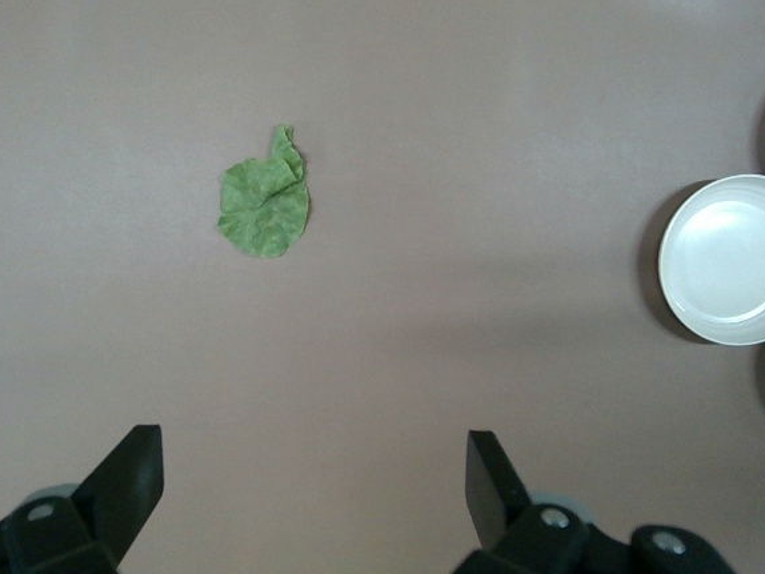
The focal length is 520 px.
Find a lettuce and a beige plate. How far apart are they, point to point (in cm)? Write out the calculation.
Lettuce: at (265, 201), depth ≈ 59.1 cm
Beige plate: at (721, 259), depth ≈ 60.2 cm
Offset in the image plane ≈ 53.7 cm
Depth offset = 60.2 - 59.1 = 1.1 cm
Distance = sqrt(offset in the image plane^2 + depth offset^2) = sqrt(53.7^2 + 1.1^2) = 53.7 cm
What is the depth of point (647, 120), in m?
0.60
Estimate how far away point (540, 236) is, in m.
0.61
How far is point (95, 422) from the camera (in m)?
0.61
